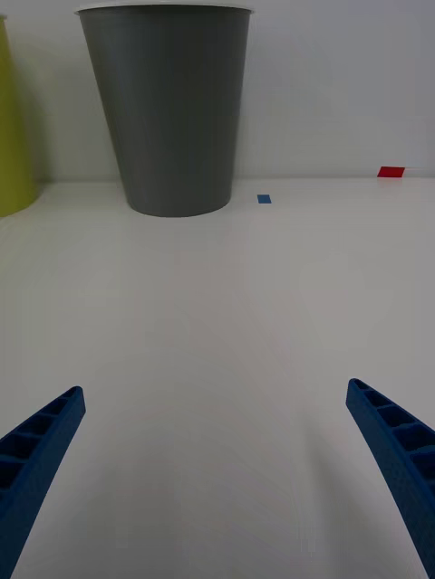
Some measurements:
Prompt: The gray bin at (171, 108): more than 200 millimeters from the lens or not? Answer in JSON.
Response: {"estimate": true}

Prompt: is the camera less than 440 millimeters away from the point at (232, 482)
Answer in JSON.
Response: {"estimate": true}

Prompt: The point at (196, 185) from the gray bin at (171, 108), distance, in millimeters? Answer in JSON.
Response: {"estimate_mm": 96}

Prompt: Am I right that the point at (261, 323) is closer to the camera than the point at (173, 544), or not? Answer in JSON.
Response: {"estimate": false}

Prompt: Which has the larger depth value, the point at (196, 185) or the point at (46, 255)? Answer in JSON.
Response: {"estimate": "point at (196, 185)"}

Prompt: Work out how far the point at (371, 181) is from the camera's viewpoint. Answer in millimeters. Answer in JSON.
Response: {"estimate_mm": 610}

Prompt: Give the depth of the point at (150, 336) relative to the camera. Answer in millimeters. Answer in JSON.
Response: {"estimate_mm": 281}

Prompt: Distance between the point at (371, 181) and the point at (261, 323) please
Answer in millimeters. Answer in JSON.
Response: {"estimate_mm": 447}

